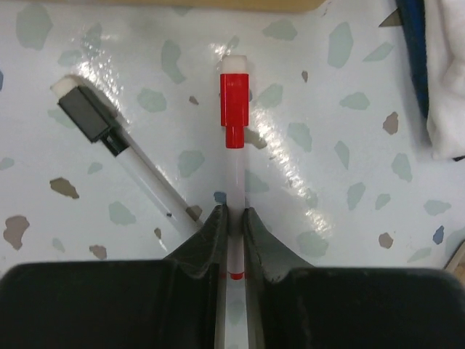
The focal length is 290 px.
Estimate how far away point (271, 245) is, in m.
0.092
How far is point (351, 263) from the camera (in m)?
0.165
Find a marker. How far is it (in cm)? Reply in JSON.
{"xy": [235, 76], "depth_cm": 12.5}
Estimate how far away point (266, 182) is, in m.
0.150
